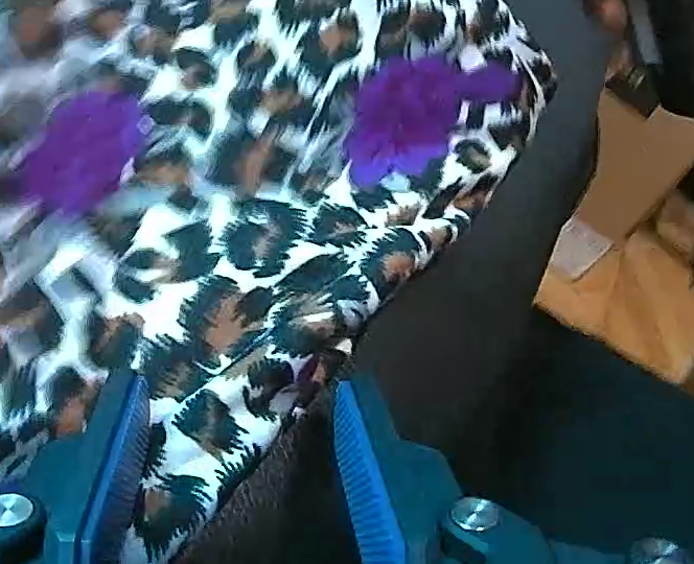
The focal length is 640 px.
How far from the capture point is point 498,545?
0.074 m

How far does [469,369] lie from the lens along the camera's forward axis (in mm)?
217

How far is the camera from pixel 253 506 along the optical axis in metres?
0.155

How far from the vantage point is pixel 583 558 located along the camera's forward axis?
76 mm

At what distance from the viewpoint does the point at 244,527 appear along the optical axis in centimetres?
15.1

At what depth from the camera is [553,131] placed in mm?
314

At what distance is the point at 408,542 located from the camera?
2.99 inches

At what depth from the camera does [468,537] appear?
0.076 m

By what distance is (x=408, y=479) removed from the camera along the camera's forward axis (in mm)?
88
